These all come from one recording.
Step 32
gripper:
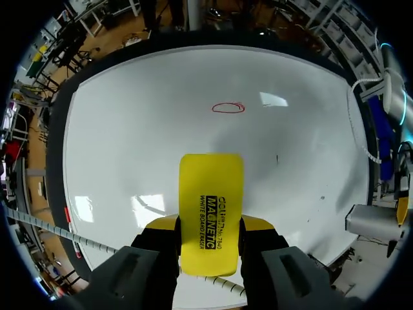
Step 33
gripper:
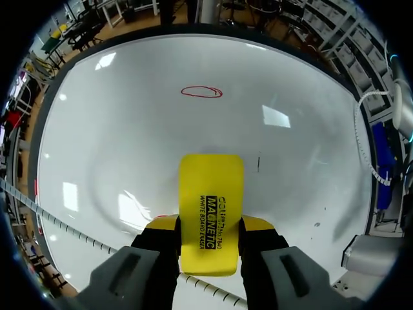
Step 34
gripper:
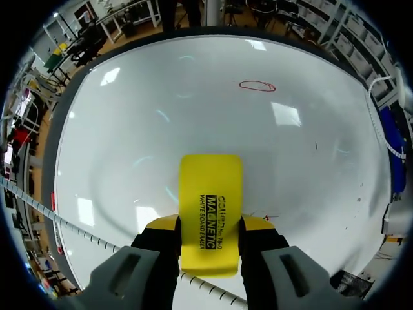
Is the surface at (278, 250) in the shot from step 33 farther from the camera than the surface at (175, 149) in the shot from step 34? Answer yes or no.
No
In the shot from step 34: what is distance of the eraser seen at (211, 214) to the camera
8.9cm
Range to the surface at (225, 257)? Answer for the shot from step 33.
8.2cm
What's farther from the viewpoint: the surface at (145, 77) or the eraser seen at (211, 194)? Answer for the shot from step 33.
The surface at (145, 77)
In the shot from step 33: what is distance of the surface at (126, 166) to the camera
13.4cm
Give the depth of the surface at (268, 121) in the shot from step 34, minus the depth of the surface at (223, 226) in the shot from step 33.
5.5cm
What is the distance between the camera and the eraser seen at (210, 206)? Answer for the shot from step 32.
8.9cm
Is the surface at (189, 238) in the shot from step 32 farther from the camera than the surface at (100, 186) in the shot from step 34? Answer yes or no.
No
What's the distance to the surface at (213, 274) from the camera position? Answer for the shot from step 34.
7.8cm
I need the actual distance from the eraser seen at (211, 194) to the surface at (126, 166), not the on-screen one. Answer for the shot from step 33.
10.6cm
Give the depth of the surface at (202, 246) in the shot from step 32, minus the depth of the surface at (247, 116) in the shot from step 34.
-5.9cm
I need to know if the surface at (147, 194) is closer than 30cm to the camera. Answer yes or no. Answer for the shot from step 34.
Yes
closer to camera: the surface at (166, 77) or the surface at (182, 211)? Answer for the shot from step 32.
The surface at (182, 211)
